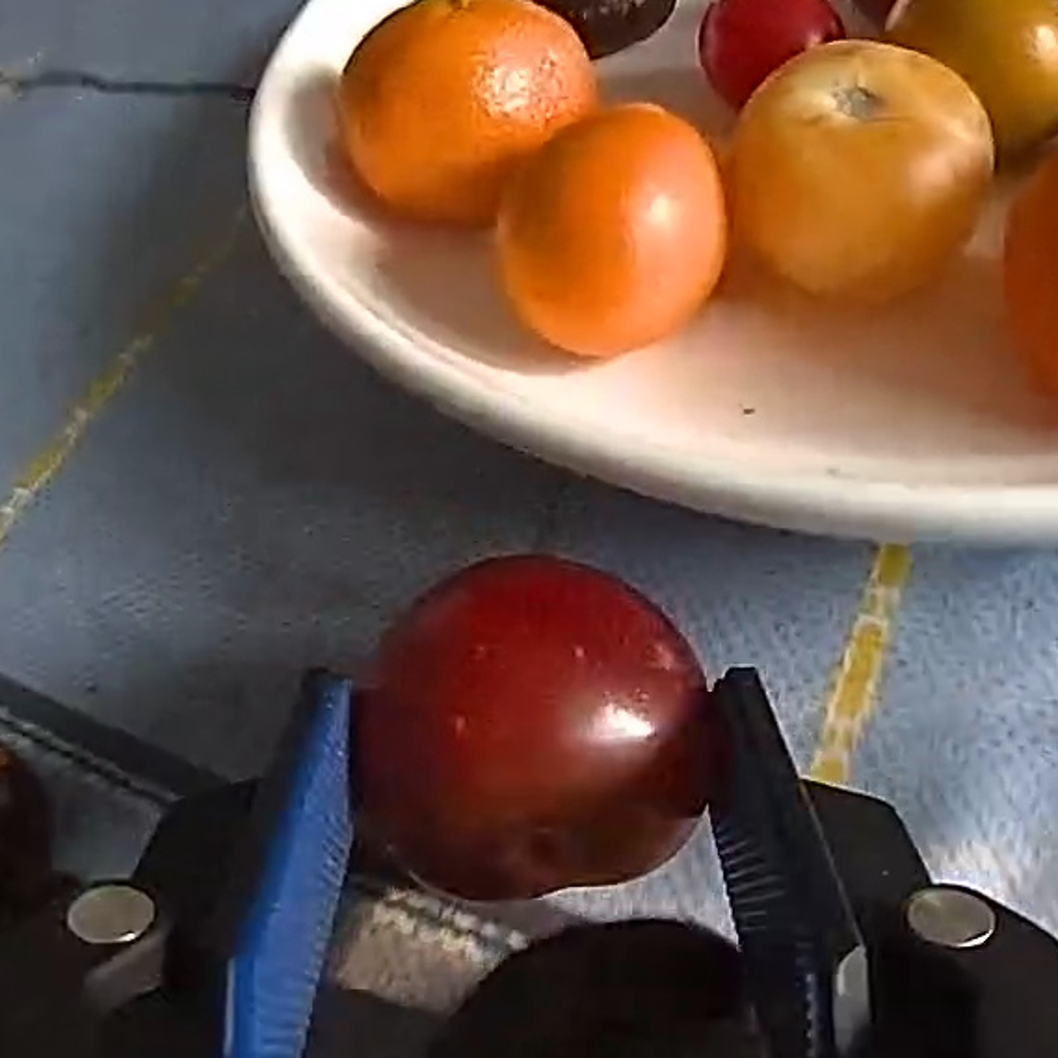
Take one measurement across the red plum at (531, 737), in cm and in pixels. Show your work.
Real size ~ 3.9 cm
Edge pixels: (519, 554), (542, 897)
Apparent size = sqrt((542 - 519)**2 + (897 - 554)**2) = 344 px
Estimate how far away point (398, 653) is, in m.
0.12
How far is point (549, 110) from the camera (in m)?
0.19
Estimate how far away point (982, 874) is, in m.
0.12
